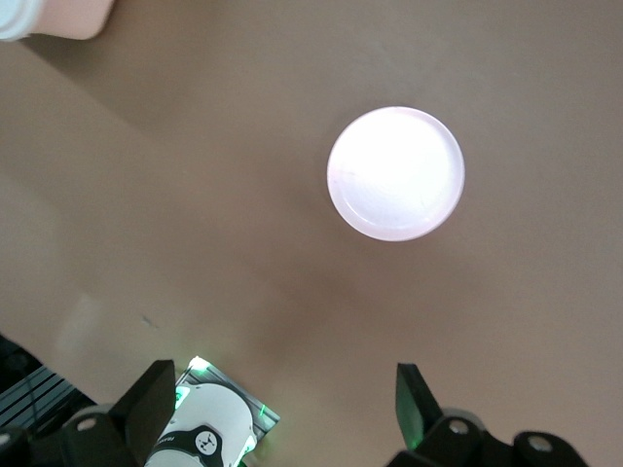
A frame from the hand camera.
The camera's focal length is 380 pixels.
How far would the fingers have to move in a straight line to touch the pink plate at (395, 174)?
around 41.8 centimeters
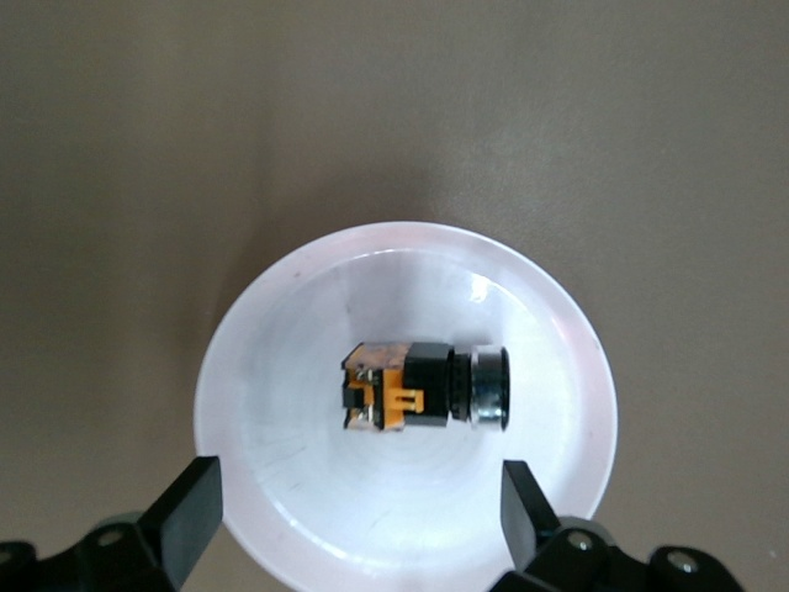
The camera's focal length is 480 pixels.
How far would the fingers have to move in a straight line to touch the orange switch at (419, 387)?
around 3.9 centimeters
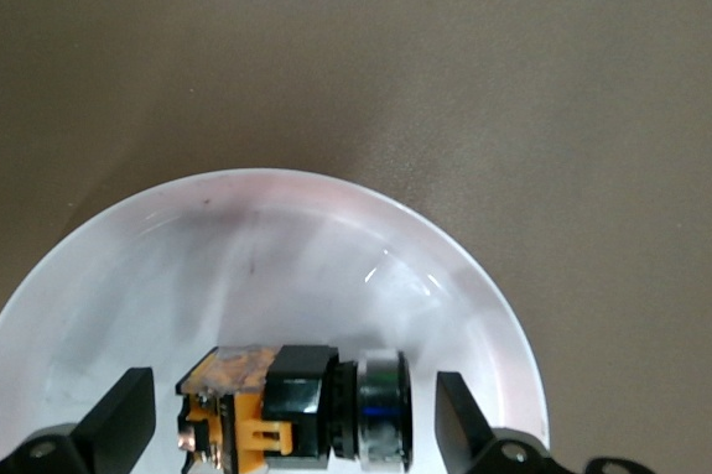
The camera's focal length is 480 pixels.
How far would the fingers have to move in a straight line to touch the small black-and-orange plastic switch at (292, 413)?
around 3.4 centimeters
